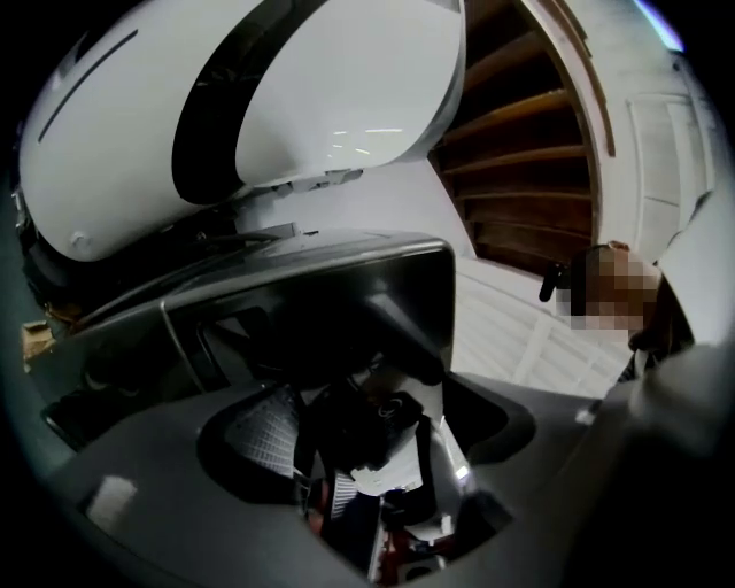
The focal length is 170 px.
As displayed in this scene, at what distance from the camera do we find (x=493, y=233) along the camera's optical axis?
57.57 inches

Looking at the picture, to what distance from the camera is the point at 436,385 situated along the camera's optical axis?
0.095m

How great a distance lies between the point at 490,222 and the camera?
131.7 cm

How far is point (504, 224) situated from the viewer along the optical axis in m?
1.233

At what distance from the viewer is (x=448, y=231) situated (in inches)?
64.54

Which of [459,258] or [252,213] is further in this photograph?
[459,258]

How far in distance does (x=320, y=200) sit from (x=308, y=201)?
95mm

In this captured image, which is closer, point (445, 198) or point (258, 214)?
point (258, 214)

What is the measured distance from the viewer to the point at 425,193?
140.3cm

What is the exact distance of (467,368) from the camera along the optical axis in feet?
8.269

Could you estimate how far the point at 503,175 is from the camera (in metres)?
0.917

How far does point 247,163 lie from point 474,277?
215.7 centimetres

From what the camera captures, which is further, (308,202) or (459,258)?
(459,258)

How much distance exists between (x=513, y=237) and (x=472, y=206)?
1.622ft

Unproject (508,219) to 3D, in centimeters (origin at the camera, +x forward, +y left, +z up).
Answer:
(113.8, -114.5, 60.3)

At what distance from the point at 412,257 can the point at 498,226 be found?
189.4 cm

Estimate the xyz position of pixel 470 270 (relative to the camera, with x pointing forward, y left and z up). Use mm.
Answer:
(1867, -1195, 267)
